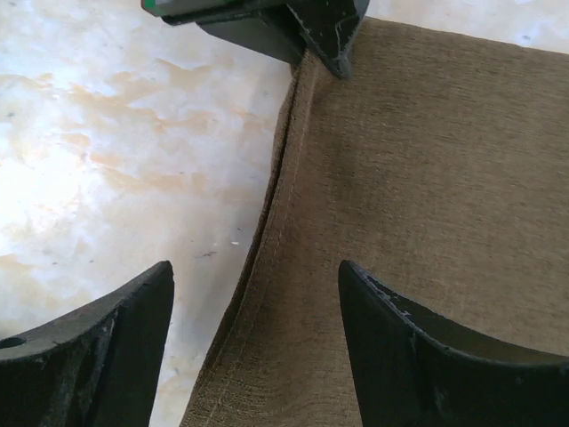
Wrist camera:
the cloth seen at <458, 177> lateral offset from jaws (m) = 0.100 to the right
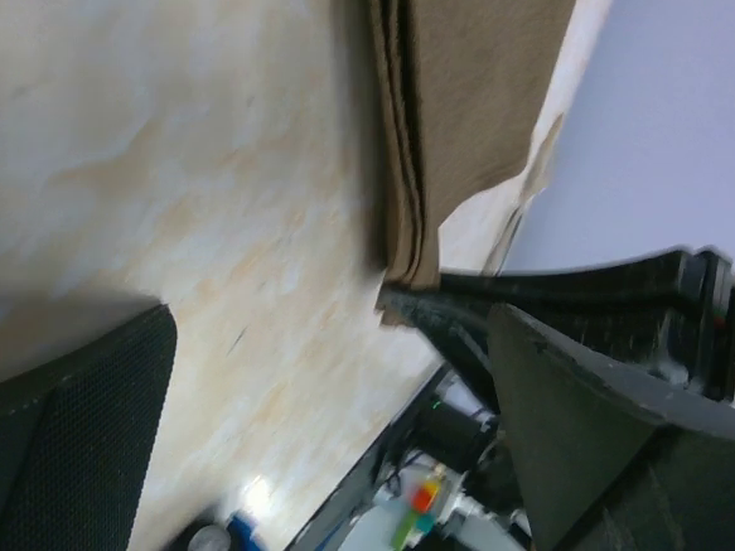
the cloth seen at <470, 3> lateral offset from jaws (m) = 0.058 to the right
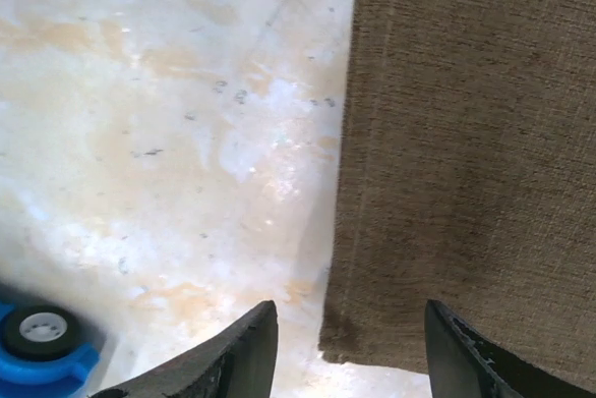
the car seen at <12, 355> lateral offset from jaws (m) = 0.131 to the left
